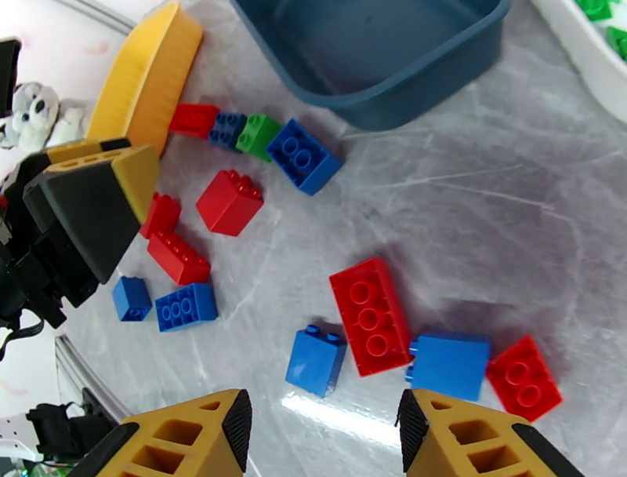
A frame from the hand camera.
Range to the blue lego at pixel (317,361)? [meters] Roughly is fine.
Around 0.20 meters.
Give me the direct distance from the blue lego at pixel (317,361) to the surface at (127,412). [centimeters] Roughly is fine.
That's roughly 34 centimeters.
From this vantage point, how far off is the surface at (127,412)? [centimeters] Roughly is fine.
34 centimeters or so.
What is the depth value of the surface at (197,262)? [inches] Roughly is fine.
Roughly 11 inches.
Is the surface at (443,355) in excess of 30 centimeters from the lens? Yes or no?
no
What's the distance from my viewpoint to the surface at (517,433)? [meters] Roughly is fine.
Somewhere near 0.06 meters.
